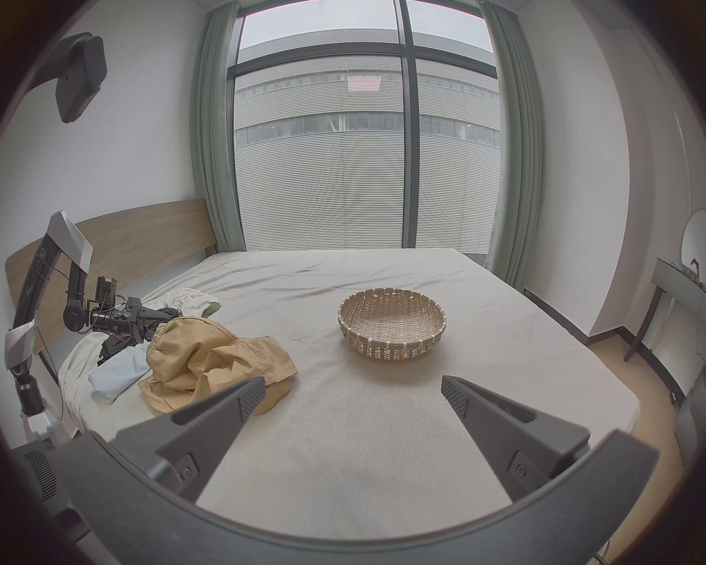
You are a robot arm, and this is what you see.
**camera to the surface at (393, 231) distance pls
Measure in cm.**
148.0 cm from the camera.

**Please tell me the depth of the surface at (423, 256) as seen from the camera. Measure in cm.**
That's 118.3 cm.

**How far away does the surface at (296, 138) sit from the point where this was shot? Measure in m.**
It's roughly 1.206 m from the lens.

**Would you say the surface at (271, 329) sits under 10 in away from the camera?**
no

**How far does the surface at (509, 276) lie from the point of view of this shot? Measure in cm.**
Depth: 131.7 cm.

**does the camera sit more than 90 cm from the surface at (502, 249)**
yes

